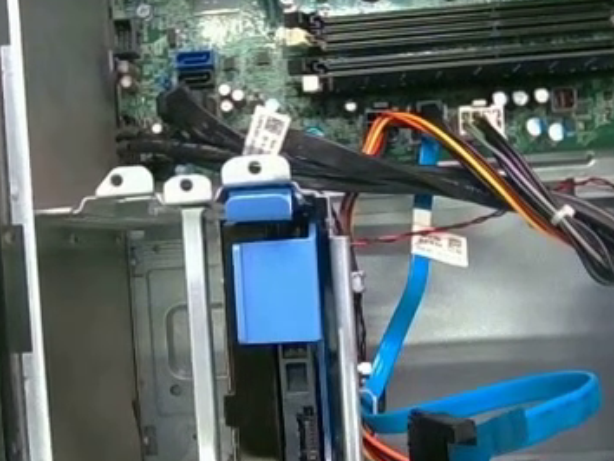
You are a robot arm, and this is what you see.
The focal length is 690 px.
distance from camera to point (x=134, y=396)? About 31.8 cm from the camera.
Is point (x=555, y=415) further back in the scene than point (x=557, y=84)? nope
how far away is point (x=259, y=330) from the camera in this shot I'd estimate 17.5 cm.
Find which of point (x=278, y=194) and point (x=287, y=37) lies farther from the camera. Farther: point (x=287, y=37)
In this picture, how far from the camera is point (x=32, y=371)? Its depth is about 16.7 cm.
Measure how far point (x=259, y=330) and point (x=278, y=194) are from each other. About 3.5 cm, straight-line.
